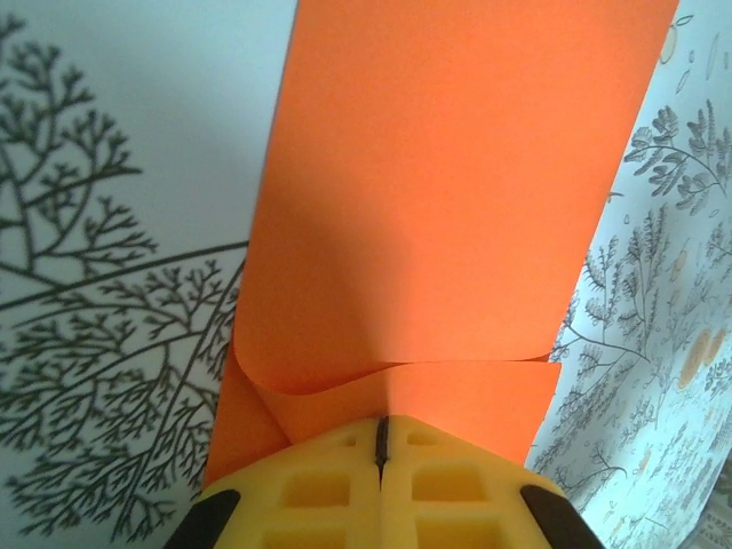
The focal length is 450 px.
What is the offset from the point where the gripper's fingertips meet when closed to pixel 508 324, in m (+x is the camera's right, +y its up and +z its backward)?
(0.034, 0.022, -0.020)

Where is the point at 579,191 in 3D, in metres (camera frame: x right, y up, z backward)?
(0.054, 0.022, -0.115)

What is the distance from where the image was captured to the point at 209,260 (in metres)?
0.06

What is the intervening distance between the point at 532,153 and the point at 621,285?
0.266 ft

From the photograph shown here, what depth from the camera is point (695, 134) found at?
0.500ft

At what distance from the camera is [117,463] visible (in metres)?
0.06

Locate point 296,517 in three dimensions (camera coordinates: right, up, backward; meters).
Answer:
(-0.009, -0.031, -0.057)

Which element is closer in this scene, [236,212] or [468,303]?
[236,212]

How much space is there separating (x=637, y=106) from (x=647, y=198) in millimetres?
36

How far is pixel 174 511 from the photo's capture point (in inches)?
2.72

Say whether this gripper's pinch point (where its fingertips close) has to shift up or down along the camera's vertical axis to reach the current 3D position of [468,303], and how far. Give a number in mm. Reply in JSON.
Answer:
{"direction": "up", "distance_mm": 28}

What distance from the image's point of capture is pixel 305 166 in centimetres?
6.5

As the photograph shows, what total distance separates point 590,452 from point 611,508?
0.09 meters

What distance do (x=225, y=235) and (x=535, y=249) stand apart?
0.08 m

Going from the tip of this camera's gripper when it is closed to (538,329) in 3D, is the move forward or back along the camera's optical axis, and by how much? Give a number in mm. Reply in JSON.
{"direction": "forward", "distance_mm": 31}

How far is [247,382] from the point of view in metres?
0.07

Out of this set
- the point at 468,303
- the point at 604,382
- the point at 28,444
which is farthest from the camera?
the point at 604,382

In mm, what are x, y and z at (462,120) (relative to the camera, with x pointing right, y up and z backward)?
(17, 28, -82)

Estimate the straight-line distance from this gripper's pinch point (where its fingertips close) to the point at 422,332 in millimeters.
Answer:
24

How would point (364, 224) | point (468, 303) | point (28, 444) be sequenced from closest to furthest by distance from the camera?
1. point (28, 444)
2. point (364, 224)
3. point (468, 303)

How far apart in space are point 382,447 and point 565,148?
3.15 inches

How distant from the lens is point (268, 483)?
2.57 inches

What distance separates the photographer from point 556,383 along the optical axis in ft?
0.47

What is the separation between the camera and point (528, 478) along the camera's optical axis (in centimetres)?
6.5

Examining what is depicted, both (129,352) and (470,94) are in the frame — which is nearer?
(129,352)

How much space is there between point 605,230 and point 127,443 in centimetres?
13.1

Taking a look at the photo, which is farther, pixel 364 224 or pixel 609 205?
pixel 609 205
